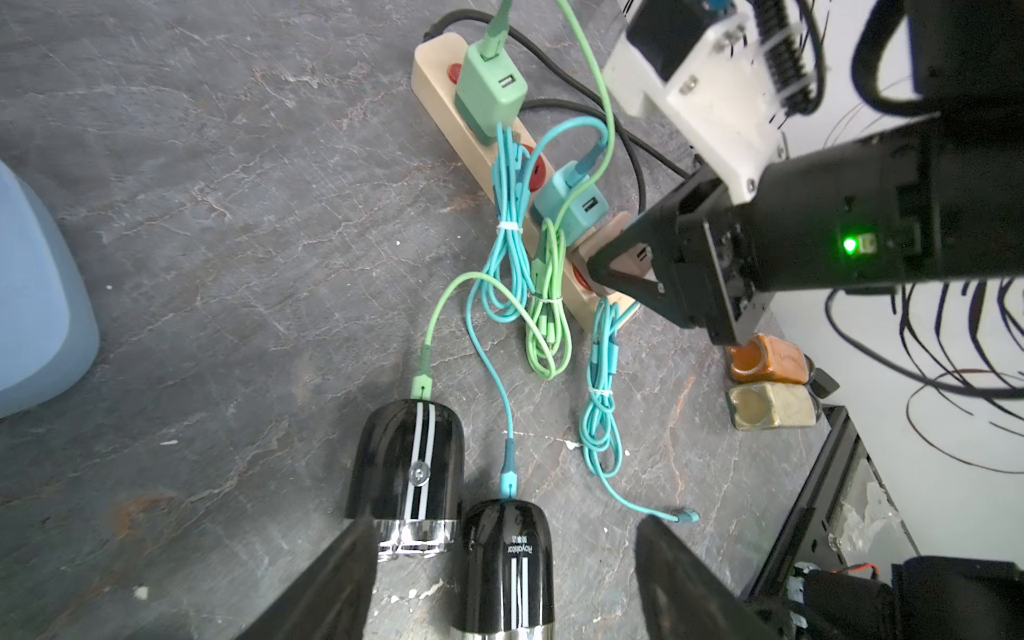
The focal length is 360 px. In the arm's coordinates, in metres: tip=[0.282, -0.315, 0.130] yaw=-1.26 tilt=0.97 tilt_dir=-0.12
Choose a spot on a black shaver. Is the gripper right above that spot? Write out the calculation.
Black shaver: pixel (407, 470)
Spot straight below the gripper: (408, 505)
Error right in the picture ≈ -0.002 m
Error up in the picture ≈ 0.014 m
Picture right, in the arm's axes = (cos(yaw), sin(yaw)) = (cos(-1.26), sin(-1.26)) = (0.306, -0.952)
Picture up, in the arm's axes = (-sin(yaw), cos(yaw)) = (0.952, 0.306)
Move = error right × picture right + error up × picture up = -0.002 × (0.306, -0.952) + 0.014 × (0.952, 0.306) = (0.013, 0.006) m
Goal = tip + move = (0.282, -0.315) + (0.013, 0.006) = (0.295, -0.309) m
Distance to move = √(0.013² + 0.006²) = 0.014 m
Lined up (within 0.02 m)? 0.014 < 0.02, so yes
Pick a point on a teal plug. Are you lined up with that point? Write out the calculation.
Teal plug: pixel (588, 207)
Spot straight below the gripper: (408, 505)
Error right in the picture ≈ 0.088 m
Error up in the picture ≈ 0.164 m
Picture right, in the arm's axes = (cos(yaw), sin(yaw)) = (cos(-1.26), sin(-1.26)) = (0.306, -0.952)
Picture up, in the arm's axes = (-sin(yaw), cos(yaw)) = (0.952, 0.306)
Move = error right × picture right + error up × picture up = 0.088 × (0.306, -0.952) + 0.164 × (0.952, 0.306) = (0.183, -0.034) m
Goal = tip + move = (0.282, -0.315) + (0.183, -0.034) = (0.465, -0.349) m
Distance to move = √(0.183² + (-0.034)²) = 0.186 m
Lined up (within 0.02 m)? 0.186 ≥ 0.02, so no
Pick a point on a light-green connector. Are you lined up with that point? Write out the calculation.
Light-green connector: pixel (492, 85)
Spot straight below the gripper: (408, 505)
Error right in the picture ≈ 0.015 m
Error up in the picture ≈ 0.218 m
Picture right, in the arm's axes = (cos(yaw), sin(yaw)) = (cos(-1.26), sin(-1.26)) = (0.306, -0.952)
Picture up, in the arm's axes = (-sin(yaw), cos(yaw)) = (0.952, 0.306)
Move = error right × picture right + error up × picture up = 0.015 × (0.306, -0.952) + 0.218 × (0.952, 0.306) = (0.212, 0.052) m
Goal = tip + move = (0.282, -0.315) + (0.212, 0.052) = (0.494, -0.263) m
Distance to move = √(0.212² + 0.052²) = 0.218 m
Lined up (within 0.02 m)? 0.218 ≥ 0.02, so no
